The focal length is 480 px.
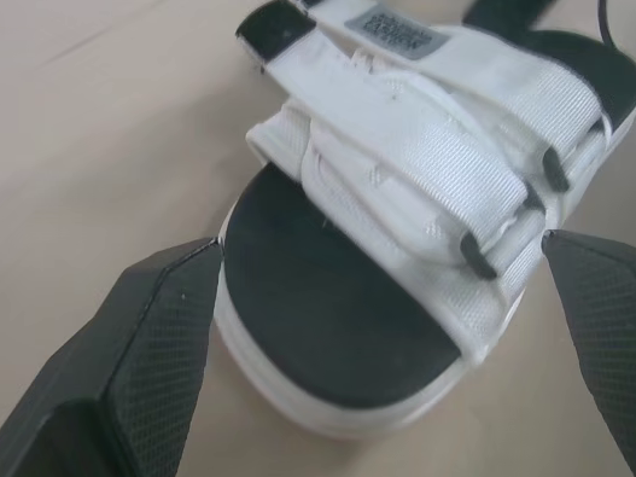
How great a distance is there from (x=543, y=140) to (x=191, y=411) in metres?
0.117

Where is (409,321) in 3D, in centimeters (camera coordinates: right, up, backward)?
(2.7, -2.4, -13.7)

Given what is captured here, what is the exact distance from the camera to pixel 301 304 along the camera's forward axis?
0.139 metres

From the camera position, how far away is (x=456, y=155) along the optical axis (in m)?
0.131

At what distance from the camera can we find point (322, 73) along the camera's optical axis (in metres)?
0.155

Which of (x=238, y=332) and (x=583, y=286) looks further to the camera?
(x=238, y=332)

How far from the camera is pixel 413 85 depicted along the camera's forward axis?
14.6cm

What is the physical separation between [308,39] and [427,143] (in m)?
0.062

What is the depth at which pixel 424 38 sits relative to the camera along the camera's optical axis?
16.2cm

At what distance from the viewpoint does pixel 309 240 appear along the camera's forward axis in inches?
6.01

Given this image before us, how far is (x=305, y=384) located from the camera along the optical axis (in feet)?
0.414

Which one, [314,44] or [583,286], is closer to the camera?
[583,286]

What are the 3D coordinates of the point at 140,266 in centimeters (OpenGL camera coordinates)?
(-3.0, -0.5, -8.2)

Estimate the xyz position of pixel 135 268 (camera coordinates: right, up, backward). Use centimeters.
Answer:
(-3.0, -0.5, -8.1)

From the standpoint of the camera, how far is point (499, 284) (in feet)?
0.422

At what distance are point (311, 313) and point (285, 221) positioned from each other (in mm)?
35

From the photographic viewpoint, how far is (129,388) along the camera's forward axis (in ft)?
0.202

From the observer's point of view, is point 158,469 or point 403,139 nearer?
point 158,469

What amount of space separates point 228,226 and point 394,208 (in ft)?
0.191
